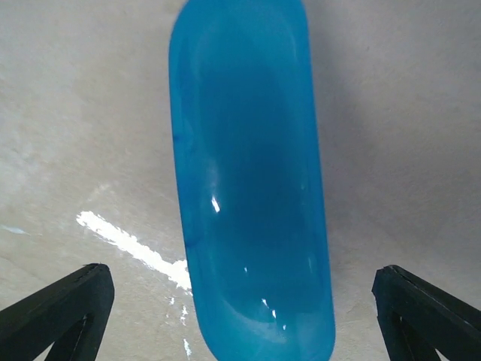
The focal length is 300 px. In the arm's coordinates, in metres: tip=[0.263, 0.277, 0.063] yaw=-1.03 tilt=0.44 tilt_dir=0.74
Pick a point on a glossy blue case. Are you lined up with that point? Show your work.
Glossy blue case: pixel (244, 129)
Going straight down, the gripper lands at: (249, 256)
Gap right in the picture ≈ -0.002 m
Gap up in the picture ≈ 0.053 m
Picture right, in the arm's axes = (cos(yaw), sin(yaw)) = (cos(-1.03), sin(-1.03)) = (0.515, -0.857)
Picture up, in the arm's axes = (-sin(yaw), cos(yaw)) = (0.857, 0.515)
Move = gap right · picture right + gap up · picture up = -0.002 · (0.515, -0.857) + 0.053 · (0.857, 0.515) = (0.044, 0.029) m
Goal = tip + move = (0.263, 0.277) + (0.044, 0.029) = (0.307, 0.306) m
Length of the move = √(0.044² + 0.029²) = 0.053 m
Lined up (within 0.02 m)? 0.053 ≥ 0.02, so no
